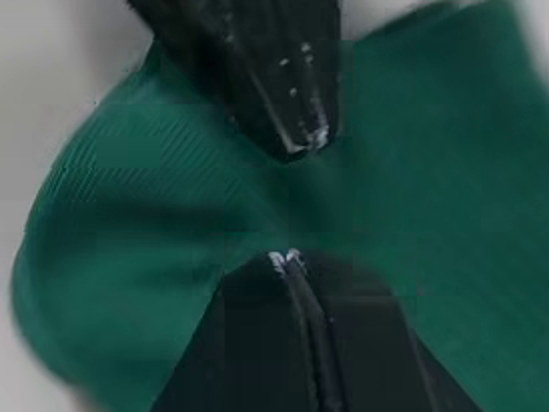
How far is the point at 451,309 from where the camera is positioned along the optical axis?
12.4 centimetres

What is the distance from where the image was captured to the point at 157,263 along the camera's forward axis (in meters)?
0.116

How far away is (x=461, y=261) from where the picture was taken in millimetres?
128

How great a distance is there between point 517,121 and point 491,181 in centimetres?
1.5

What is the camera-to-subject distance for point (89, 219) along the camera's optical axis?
0.116 metres

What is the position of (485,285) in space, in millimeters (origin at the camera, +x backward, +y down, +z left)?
(-126, 12, -33)

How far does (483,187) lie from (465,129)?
0.013m

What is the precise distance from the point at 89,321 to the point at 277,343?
48mm

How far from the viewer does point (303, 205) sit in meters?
0.127

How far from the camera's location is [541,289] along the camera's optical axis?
124mm

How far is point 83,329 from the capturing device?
0.110 metres

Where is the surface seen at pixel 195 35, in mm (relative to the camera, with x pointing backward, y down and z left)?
(-113, -25, 12)

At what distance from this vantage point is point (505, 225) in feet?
0.427

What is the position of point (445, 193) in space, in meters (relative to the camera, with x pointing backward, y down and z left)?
(-0.135, -0.002, -0.029)

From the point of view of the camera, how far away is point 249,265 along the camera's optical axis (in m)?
0.088
